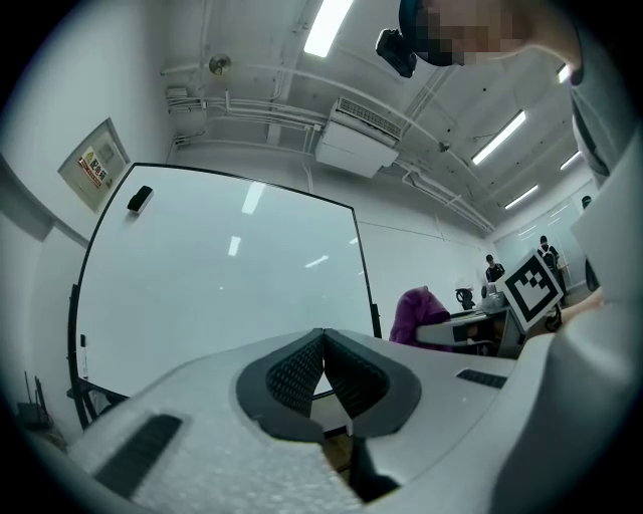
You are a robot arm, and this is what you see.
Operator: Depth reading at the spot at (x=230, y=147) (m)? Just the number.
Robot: 1.55
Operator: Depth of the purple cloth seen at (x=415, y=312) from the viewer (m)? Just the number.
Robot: 0.17
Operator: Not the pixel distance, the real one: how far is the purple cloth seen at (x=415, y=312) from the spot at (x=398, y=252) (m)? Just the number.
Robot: 1.94
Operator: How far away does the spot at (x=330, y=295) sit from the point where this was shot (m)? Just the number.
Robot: 0.60
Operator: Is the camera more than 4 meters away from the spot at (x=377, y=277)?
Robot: No.
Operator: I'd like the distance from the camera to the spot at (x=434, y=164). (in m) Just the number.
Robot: 2.45
